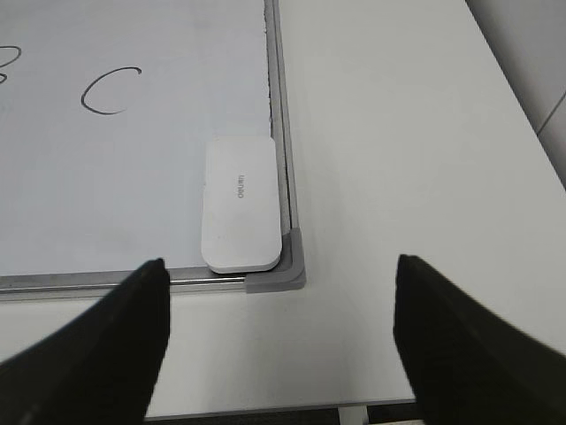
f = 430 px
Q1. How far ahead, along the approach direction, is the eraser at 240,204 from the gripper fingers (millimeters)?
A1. approx. 243 millimeters

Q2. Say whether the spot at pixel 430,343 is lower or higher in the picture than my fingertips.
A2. lower

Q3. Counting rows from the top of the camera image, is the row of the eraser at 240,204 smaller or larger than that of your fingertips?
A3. smaller

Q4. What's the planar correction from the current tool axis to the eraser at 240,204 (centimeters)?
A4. 3.1 centimeters left / 9.0 centimeters down

